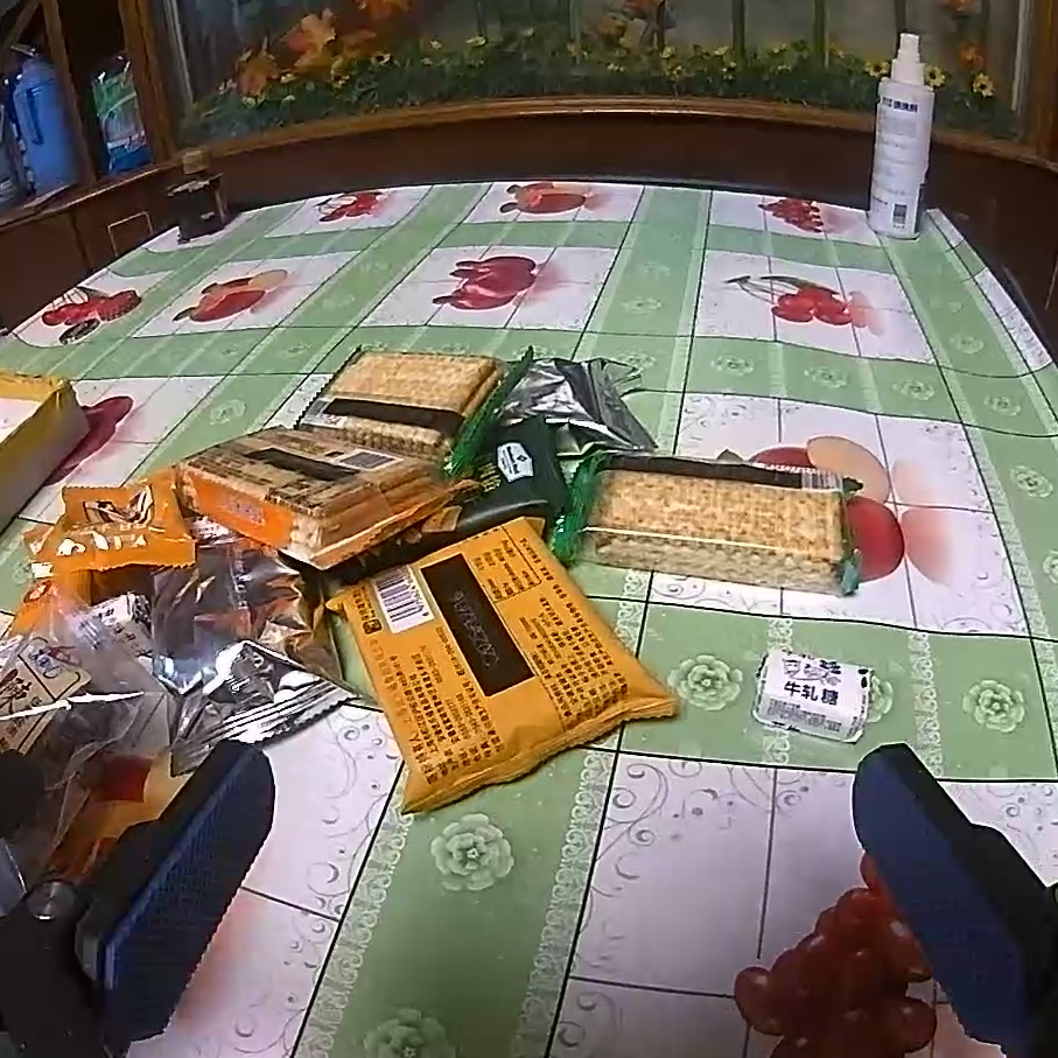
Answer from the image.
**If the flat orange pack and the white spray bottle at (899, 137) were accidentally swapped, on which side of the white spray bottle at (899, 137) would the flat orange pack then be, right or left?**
right

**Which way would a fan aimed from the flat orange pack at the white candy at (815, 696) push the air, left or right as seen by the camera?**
right

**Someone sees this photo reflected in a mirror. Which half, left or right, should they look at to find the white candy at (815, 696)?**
left

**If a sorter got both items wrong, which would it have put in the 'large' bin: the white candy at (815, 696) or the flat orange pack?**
the white candy

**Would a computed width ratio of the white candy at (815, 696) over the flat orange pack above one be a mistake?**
yes

